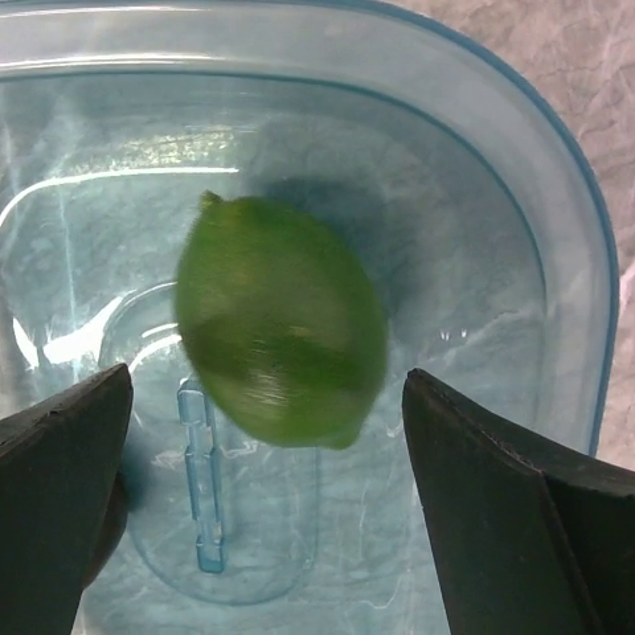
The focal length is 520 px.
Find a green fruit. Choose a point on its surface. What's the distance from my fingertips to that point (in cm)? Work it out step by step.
Where the fingertips would meet: at (262, 379), depth ≈ 14.9 cm
Green fruit: at (281, 320), depth ≈ 15.6 cm
Ahead = object depth - fingertip depth = 15.6 - 14.9 = 0.7 cm
Right of the fingertips ≈ 0.5 cm
Down from the fingertips ≈ -1.7 cm
Straight-line distance = √(ahead² + right² + down²) = √(0.7² + 0.5² + (-1.7)²) = 1.9 cm
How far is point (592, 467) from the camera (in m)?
0.079
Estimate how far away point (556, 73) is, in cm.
16.7
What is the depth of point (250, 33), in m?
0.175
